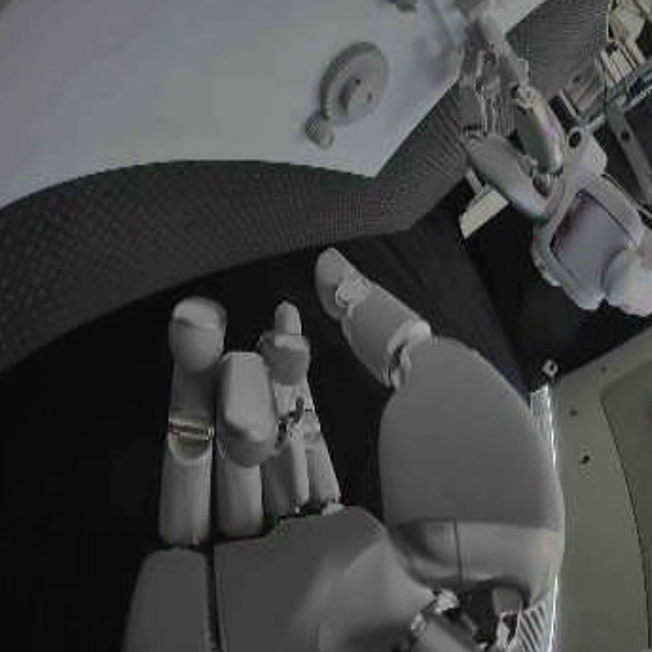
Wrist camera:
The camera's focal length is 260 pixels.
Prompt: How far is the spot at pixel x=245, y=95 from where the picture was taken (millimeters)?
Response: Around 139 mm

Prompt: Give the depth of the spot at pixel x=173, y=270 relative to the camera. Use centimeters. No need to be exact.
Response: Around 23 cm

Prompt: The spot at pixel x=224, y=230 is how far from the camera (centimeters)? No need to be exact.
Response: Around 24 cm

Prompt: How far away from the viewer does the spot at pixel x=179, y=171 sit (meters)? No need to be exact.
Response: Around 0.15 m

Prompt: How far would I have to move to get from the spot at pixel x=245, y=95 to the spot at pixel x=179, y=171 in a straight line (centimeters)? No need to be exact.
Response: Around 6 cm

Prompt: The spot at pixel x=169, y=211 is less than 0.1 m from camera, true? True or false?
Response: False

